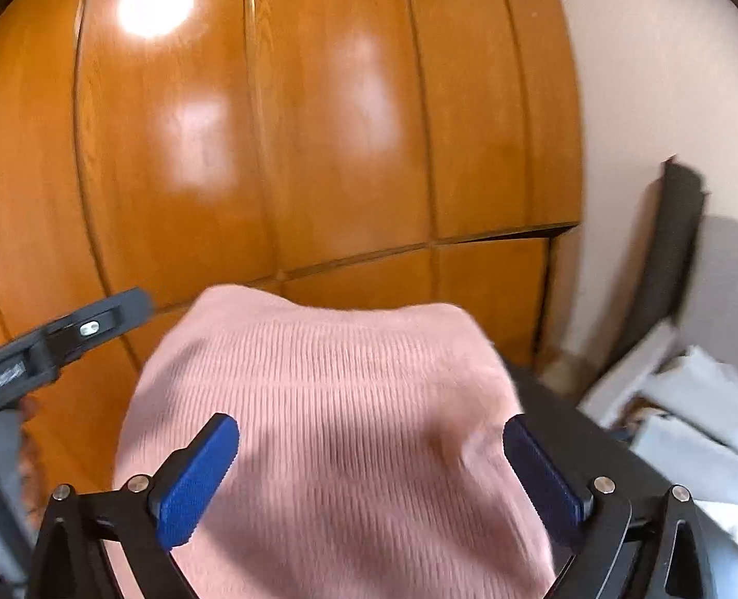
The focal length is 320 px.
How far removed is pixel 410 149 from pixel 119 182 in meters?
0.72

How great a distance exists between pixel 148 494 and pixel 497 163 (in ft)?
3.51

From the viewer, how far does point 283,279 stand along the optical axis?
75.7cm

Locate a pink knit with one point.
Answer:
(339, 424)

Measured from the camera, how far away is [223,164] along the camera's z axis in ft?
1.99

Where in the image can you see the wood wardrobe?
[293, 139]

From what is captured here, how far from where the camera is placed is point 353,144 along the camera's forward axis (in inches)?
27.92

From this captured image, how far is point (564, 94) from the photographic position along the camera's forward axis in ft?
2.93

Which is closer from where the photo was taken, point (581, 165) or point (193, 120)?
point (193, 120)

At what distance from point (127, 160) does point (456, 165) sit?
33.57 inches

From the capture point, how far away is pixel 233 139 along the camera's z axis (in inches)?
23.33

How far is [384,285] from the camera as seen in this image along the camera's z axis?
34.45 inches

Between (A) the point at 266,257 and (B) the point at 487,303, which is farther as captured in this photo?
(B) the point at 487,303

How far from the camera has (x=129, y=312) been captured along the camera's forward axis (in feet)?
0.58

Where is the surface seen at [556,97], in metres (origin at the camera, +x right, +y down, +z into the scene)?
(0.720, -0.797, 0.887)

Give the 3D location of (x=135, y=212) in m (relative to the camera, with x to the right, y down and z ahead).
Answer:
(-0.518, -0.203, 0.551)

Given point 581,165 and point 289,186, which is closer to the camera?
point 289,186

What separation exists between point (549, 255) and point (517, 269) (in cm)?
19.9

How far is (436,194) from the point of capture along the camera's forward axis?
0.84 metres
